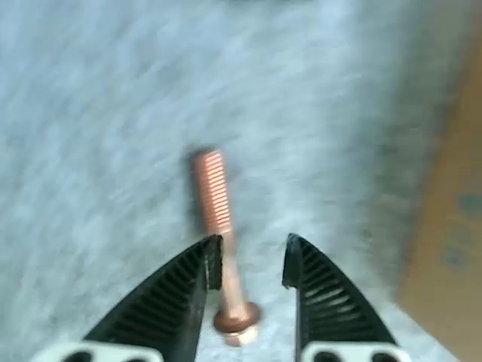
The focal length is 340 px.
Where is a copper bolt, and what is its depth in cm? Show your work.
Position in the image: (236, 320)
Edges: (217, 151), (240, 345)
Size in the image = sqrt((240 - 217)^2 + (345 - 151)^2) = 195 px
Actual size: about 7.9 cm
Distance = focal length * actual size / size in the image = 340 * 7.9 / 195 = 13.8 cm
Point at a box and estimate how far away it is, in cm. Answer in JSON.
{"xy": [440, 293], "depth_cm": 14.3}
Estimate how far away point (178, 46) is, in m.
0.11
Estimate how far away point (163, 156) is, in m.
0.12
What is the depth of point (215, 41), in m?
0.12
